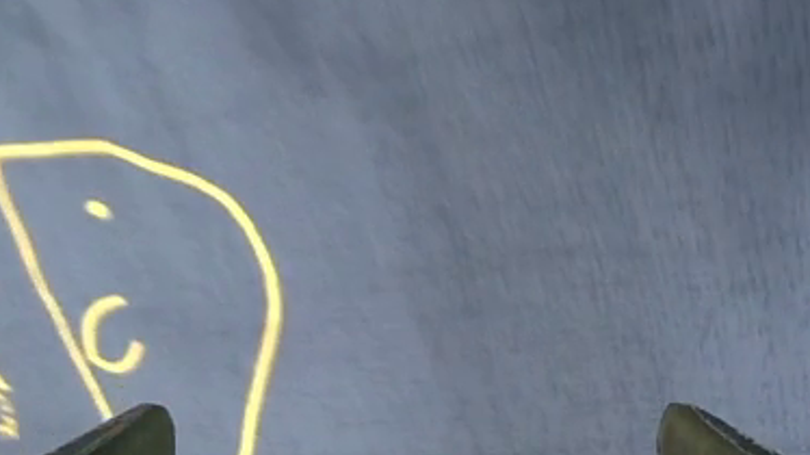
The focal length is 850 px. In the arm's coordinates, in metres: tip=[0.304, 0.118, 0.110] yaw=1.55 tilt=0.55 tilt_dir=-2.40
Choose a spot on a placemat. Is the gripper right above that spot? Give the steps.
Placemat: at (566, 81)
Going straight down, the gripper lands at: (560, 225)
Gap right in the image ≈ -0.001 m
Gap up in the image ≈ 0.039 m
Image right, in the arm's axes = (cos(yaw), sin(yaw)) = (cos(1.55), sin(1.55)) = (0.021, 1.000)
Image up, in the arm's axes = (-sin(yaw), cos(yaw)) = (-1.000, 0.021)
Move = gap right · image right + gap up · image up = -0.001 · (0.021, 1.000) + 0.039 · (-1.000, 0.021) = (-0.039, 0.000) m
Target = tip + move = (0.304, 0.118) + (-0.039, 0.000) = (0.265, 0.118) m
Length of the move = √((-0.039)² + 0.000²) = 0.039 m
Lined up (within 0.02 m)? 0.039 ≥ 0.02, so no
